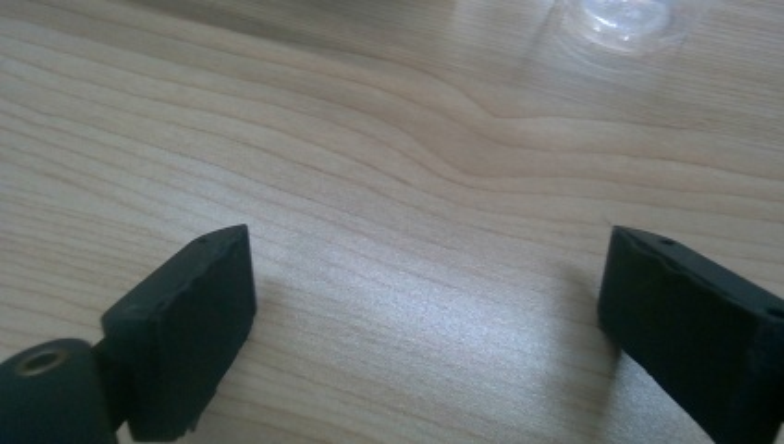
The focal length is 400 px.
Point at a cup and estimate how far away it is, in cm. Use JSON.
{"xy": [633, 26], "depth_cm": 14.7}
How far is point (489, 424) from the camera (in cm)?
8.9
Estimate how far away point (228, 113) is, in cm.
13.1
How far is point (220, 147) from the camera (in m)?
0.124
